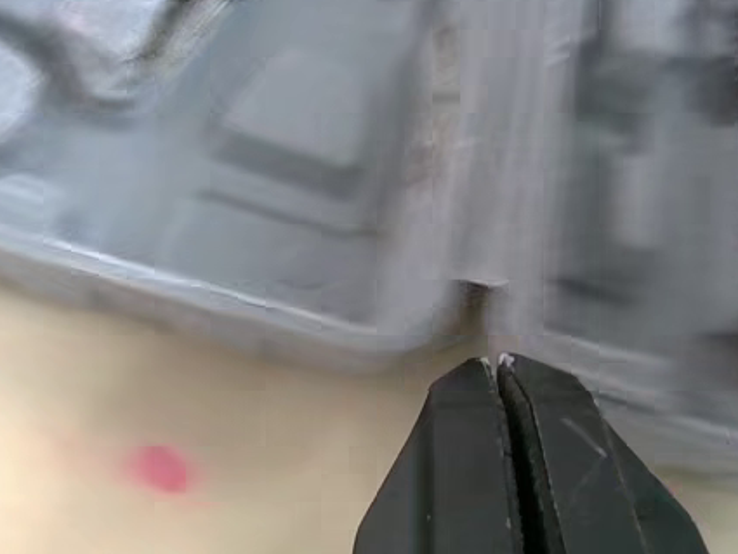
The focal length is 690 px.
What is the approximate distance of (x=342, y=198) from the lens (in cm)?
13.0

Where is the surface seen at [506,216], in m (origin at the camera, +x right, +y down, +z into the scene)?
(0.023, -0.010, 0.112)

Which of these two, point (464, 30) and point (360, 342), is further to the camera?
point (464, 30)

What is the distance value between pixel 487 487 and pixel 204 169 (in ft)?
0.281

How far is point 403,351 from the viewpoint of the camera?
0.106 metres

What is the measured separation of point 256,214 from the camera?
12.6 centimetres

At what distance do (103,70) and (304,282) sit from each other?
53 mm

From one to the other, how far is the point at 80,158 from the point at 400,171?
0.186ft

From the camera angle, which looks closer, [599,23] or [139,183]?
[139,183]

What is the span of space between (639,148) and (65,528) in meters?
0.131

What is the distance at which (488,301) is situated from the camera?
110 mm

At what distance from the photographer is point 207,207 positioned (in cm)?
12.5

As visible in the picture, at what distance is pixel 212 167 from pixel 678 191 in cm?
9.7

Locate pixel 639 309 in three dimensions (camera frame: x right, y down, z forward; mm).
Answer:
(53, 6, 129)

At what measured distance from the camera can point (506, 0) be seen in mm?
140

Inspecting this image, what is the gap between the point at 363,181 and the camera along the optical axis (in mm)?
133

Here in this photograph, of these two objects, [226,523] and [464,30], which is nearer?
[226,523]

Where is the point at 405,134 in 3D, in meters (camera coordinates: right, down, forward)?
(0.008, -0.028, 0.139)

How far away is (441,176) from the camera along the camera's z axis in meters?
0.119

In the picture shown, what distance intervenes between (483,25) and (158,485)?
0.103m

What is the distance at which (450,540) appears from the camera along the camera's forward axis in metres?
0.059
